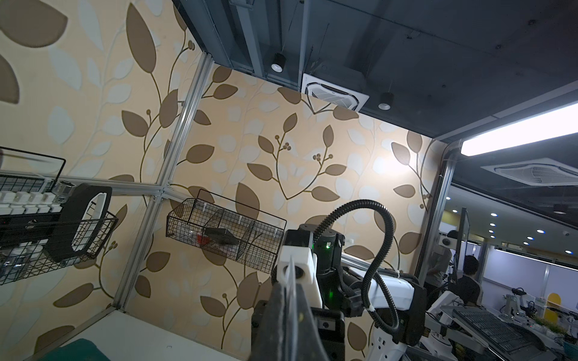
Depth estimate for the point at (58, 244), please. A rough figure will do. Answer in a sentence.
The point at (58, 244) lies at roughly 33 cm from the camera.
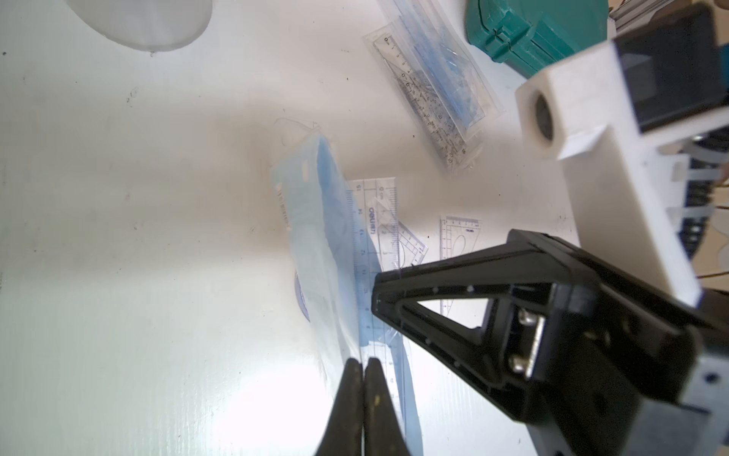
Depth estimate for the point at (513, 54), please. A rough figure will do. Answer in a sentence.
The point at (513, 54) lies at roughly 34 cm from the camera.
